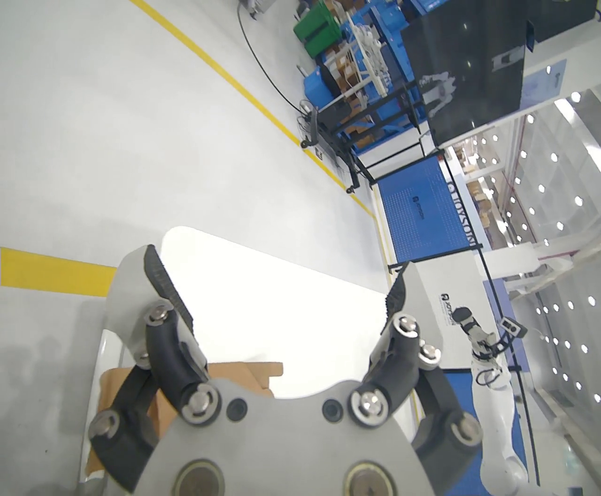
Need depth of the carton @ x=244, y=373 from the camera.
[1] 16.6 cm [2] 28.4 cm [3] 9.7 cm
2
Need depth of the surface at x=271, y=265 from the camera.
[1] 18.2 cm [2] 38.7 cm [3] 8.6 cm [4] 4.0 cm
2
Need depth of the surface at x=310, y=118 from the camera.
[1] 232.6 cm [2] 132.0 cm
1
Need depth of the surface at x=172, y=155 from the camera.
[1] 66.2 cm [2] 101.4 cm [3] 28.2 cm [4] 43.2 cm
2
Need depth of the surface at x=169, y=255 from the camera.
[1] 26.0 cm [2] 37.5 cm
1
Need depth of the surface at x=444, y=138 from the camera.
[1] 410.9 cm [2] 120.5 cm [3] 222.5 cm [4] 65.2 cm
3
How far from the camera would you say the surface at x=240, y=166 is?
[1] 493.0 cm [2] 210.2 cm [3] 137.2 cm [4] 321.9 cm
3
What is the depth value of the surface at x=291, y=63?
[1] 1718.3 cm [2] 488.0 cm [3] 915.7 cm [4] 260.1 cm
4
